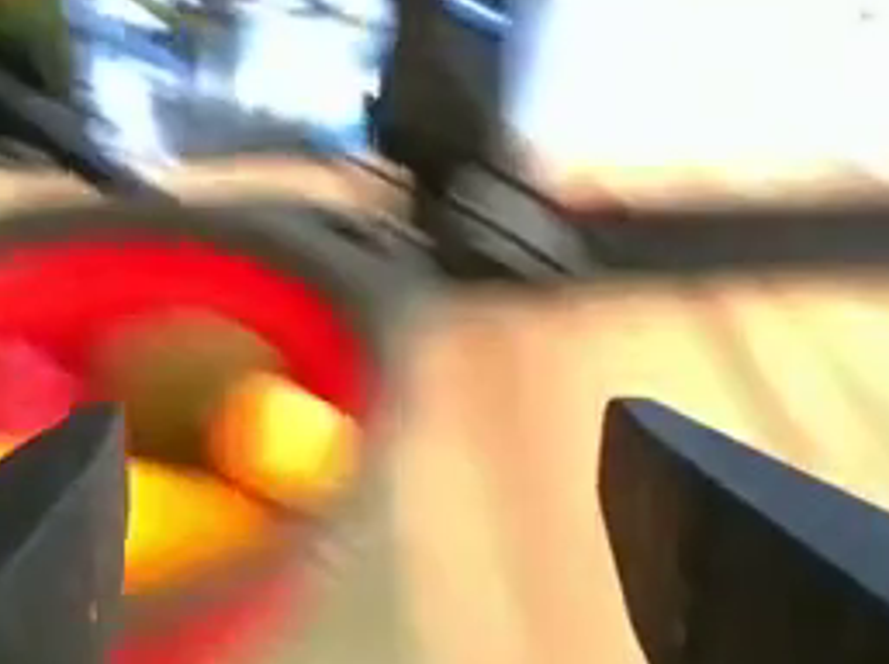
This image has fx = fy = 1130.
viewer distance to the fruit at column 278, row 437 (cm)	28.1
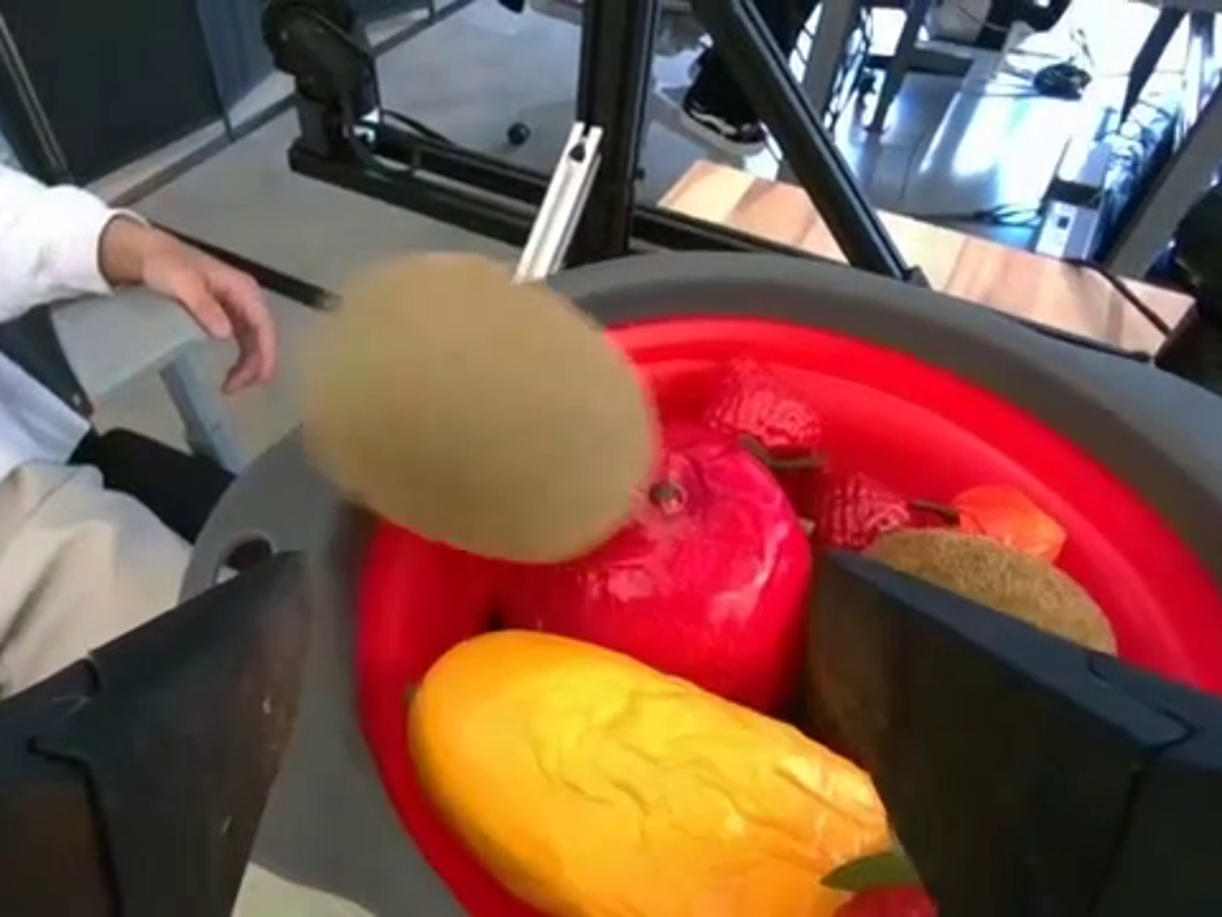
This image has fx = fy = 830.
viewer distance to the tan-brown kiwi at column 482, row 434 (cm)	14.6
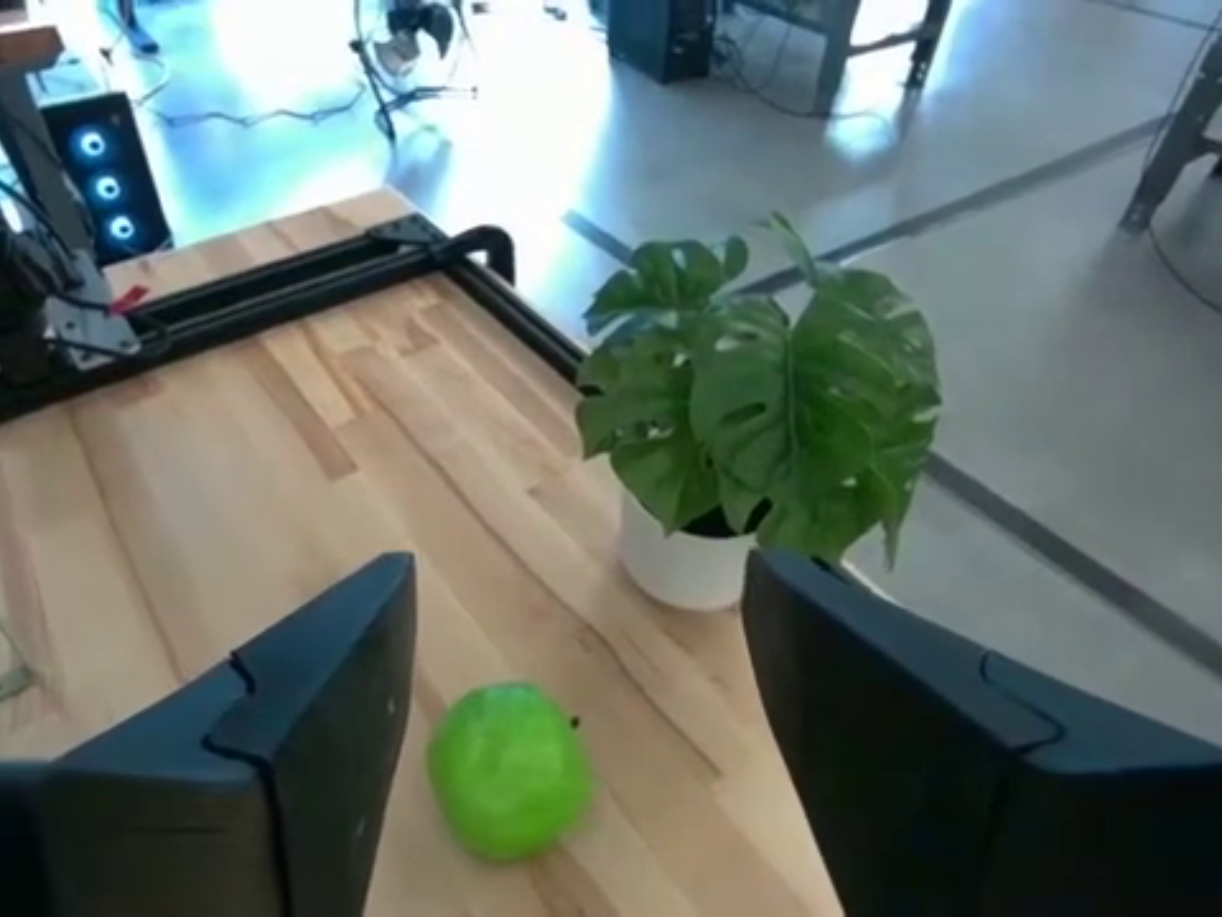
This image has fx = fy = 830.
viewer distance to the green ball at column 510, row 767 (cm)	36.9
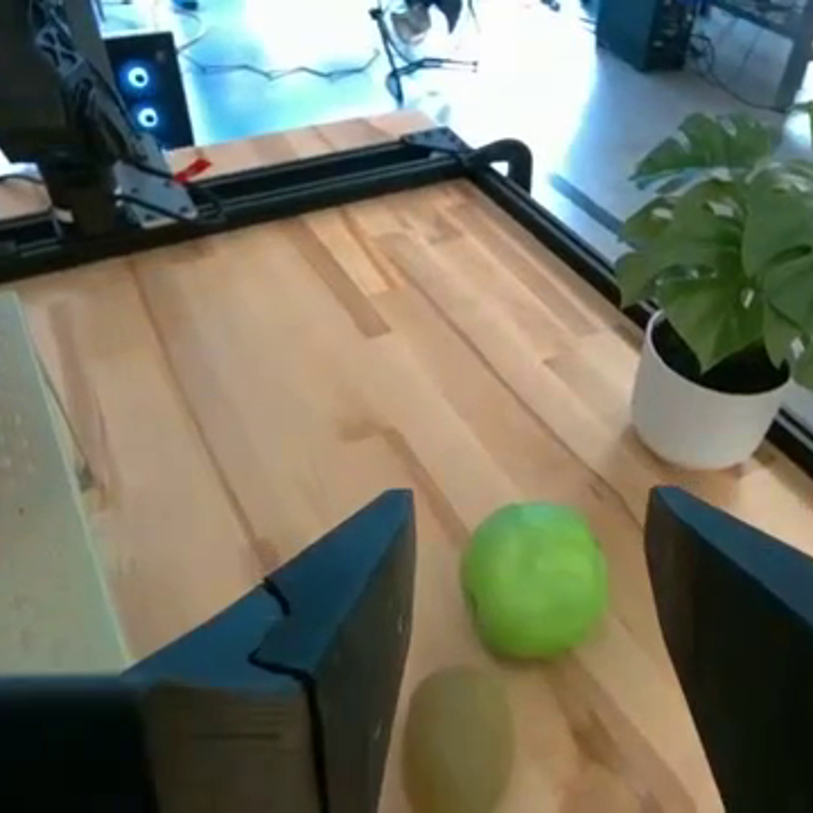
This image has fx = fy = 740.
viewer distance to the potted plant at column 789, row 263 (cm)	33.2
